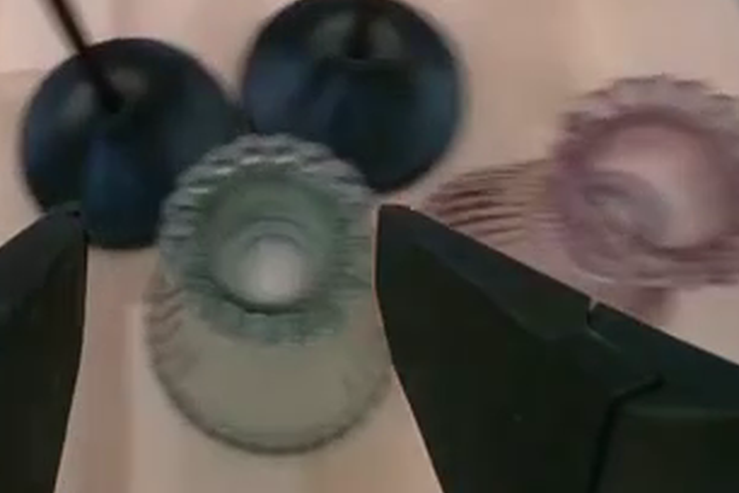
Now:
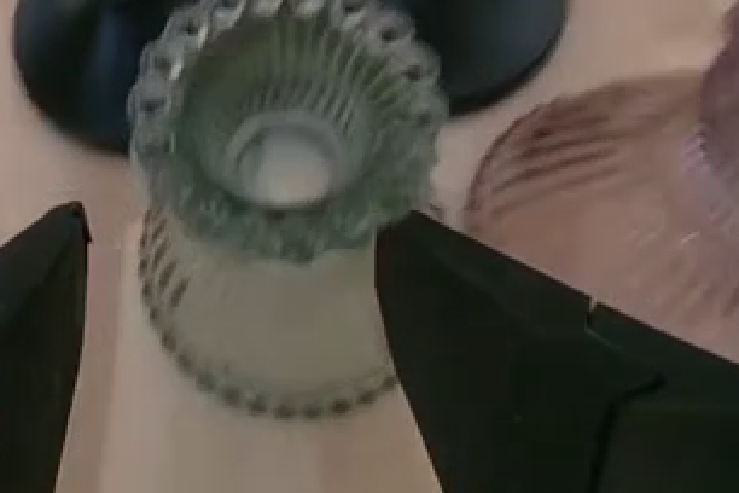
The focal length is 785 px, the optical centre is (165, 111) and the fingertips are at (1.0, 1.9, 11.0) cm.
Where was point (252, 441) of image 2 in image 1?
[250, 473]
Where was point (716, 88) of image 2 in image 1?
[558, 190]
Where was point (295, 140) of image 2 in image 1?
[275, 246]
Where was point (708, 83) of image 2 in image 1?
[552, 179]
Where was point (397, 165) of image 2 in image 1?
[350, 272]
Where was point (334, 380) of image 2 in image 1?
[314, 424]
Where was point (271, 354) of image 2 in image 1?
[263, 409]
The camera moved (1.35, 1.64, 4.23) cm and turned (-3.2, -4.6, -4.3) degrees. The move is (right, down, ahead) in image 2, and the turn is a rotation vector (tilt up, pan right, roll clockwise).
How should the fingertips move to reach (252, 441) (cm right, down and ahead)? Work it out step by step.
In image 1: (250, 473)
Lens distortion: small
Corrected for the turn = (250, 473) rotated by (3.2, 4.6, 4.3) degrees = (286, 432)
Disparity in x = 286 - 252 = 34 px
Pixels from centre = 286 - 165 = 121 px
Depth = (focal length · move right - pixels from centre · move ahead) / disparity = (785 · 1.35 - 121 · 4.23) / 34 = (1059.75 - 511.83) / 34 = 547.92 / 34 = 16.1 cm
Right of the camera = (x - centre x) · depth / focal length = (252 - 165) · 16.1 / 785 = 1.8 cm
Down from the camera = (y - centre y) · depth / focal length = (441 - 111) · 16.1 / 785 = 6.8 cm
From the fingertips = (right, down, depth) - fingertips = (1.8, 6.8, 16.1) - (1.0, 1.9, 11.0) = (0.8, 4.9, 5.1) cm
Would closing now pinch that exact spot? no
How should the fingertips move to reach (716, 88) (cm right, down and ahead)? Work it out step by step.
In image 1: (558, 190)
Lens distortion: small
Corrected for the turn = (558, 190) rotated by (3.2, 4.6, 4.3) degrees = (632, 181)
Disparity in y = 181 - 88 = 93 px
Pixels from centre = 181 - 111 = 70 px
Depth = (focal length · move down - pixels from centre · move ahead) / disparity = (785 · 1.64 - 70 · 4.23) / 93 = (1287.4 - 296.1) / 93 = 991.3 / 93 = 10.7 cm
Right of the camera = (x - centre x) · depth / focal length = (716 - 165) · 10.7 / 785 = 7.5 cm
Down from the camera = (y - centre y) · depth / focal length = (88 - 111) · 10.7 / 785 = -0.3 cm
From the fingertips = (right, down, depth) - fingertips = (7.5, -0.3, 10.7) - (1.0, 1.9, 11.0) = (6.5, -2.2, -0.3) cm
Would closing now pinch that exact spot? no
